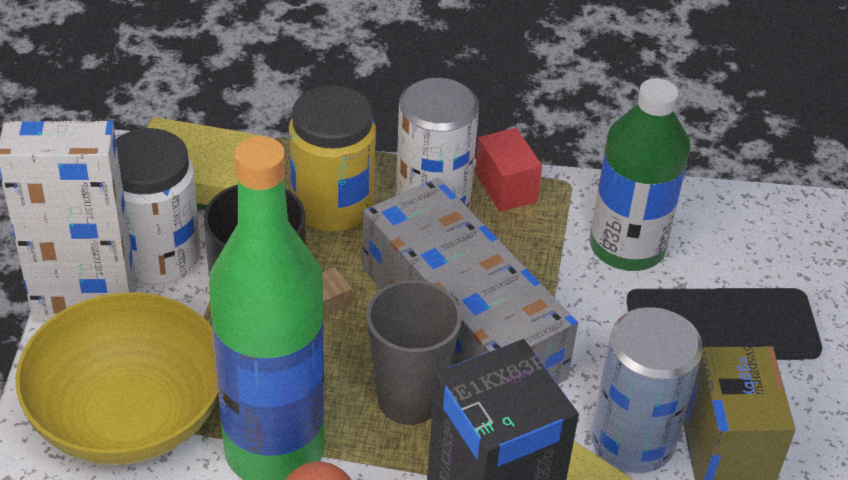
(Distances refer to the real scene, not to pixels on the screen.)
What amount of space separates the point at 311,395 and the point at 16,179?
0.888 ft

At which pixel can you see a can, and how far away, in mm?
(645,389), 1044 mm

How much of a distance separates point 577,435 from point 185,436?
0.299m

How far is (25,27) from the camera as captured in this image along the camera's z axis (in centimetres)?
286.5

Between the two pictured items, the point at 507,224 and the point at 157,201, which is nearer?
the point at 157,201

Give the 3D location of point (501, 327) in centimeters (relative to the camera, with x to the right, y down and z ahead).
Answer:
(5.9, 6.6, 112.1)

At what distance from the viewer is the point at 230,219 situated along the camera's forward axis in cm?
122.1

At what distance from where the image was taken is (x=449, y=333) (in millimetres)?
1113

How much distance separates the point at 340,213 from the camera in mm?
1260

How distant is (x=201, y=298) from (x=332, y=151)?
0.535 feet

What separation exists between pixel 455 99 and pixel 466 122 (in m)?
0.027

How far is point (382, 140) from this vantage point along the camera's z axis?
2.682 meters

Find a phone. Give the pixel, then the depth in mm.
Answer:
[741, 317], 1223 mm

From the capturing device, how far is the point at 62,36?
9.352 ft

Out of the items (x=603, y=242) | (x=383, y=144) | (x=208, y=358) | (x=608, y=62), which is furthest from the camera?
(x=608, y=62)

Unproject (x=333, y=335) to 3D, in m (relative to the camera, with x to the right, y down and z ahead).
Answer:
(-0.073, 0.077, 1.200)

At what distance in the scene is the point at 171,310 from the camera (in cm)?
115.3

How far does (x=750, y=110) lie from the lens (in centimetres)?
278.5

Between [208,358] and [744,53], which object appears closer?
[208,358]
